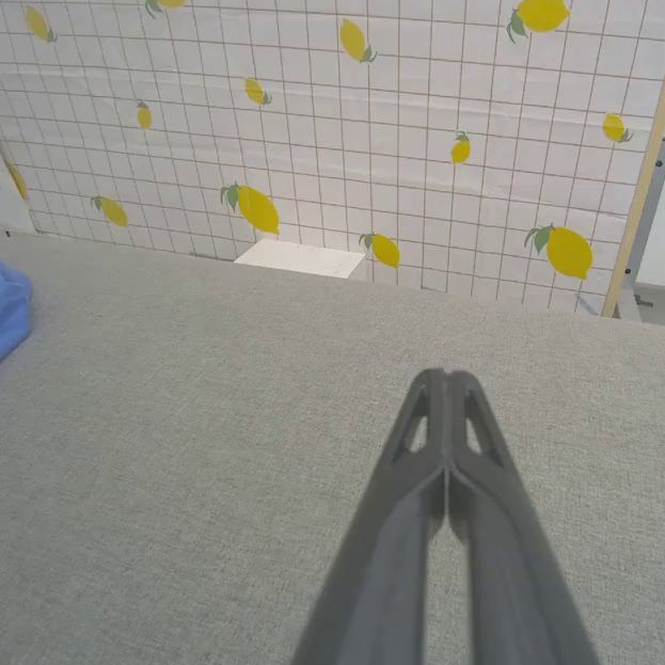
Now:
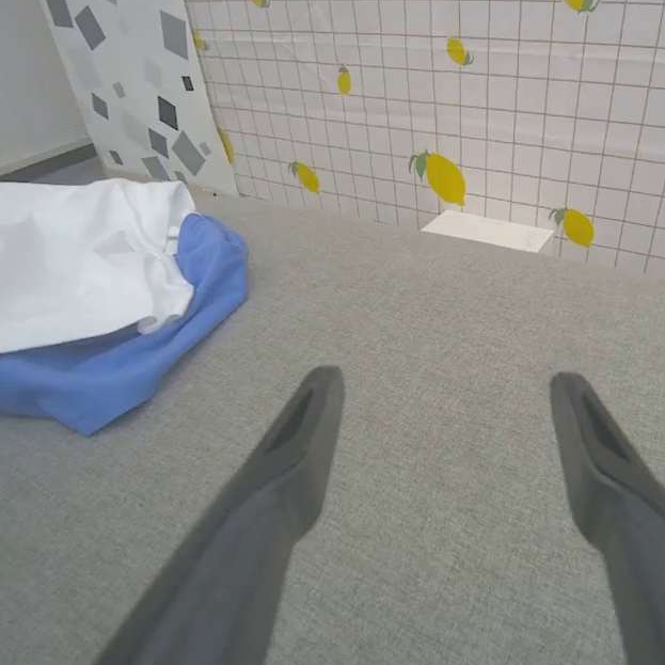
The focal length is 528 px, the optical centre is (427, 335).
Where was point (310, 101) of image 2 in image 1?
[110, 136]
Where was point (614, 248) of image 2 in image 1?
[419, 266]
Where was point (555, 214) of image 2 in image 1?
[364, 238]
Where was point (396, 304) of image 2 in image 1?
[181, 327]
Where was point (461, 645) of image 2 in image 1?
[214, 576]
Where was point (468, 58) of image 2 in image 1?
[266, 98]
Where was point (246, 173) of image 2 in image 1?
[44, 209]
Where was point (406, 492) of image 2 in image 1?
[176, 476]
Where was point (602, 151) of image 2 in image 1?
[395, 182]
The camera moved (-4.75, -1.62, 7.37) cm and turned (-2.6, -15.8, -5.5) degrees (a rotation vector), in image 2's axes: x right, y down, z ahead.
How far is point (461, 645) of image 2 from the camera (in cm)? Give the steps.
In image 1: (214, 576)
Lens distortion: small
Corrected for the turn = (214, 576) rotated by (2.6, 15.8, 5.5) degrees = (353, 519)
Disparity in y = 519 - 645 = -126 px
Pixels from centre = 519 - 335 = 184 px
Depth = (focal length · move down - pixels from centre · move ahead) / disparity = (528 · (-1.62) - 184 · 7.37) / (-126) = (-855.36 - 1356.08) / (-126) = -2211.44 / (-126) = 17.6 cm
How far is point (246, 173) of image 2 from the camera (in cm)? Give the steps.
In image 1: (44, 209)
Lens distortion: too large to triangulate
Estimated depth ≈ 123.2 cm
